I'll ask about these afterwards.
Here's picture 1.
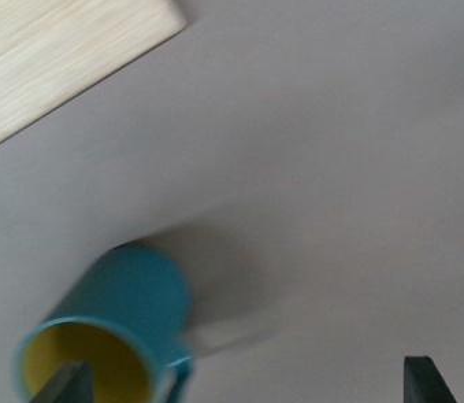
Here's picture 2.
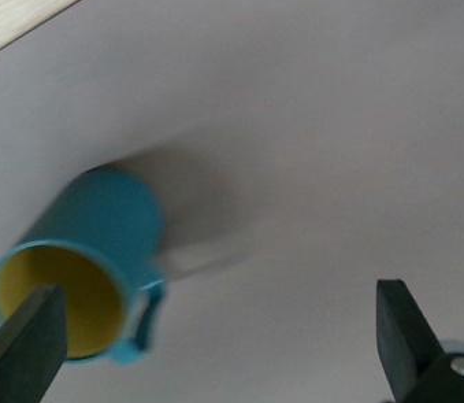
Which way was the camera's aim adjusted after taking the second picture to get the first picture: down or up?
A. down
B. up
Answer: B
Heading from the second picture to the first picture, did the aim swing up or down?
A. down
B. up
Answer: B
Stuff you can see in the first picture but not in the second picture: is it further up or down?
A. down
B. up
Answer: B
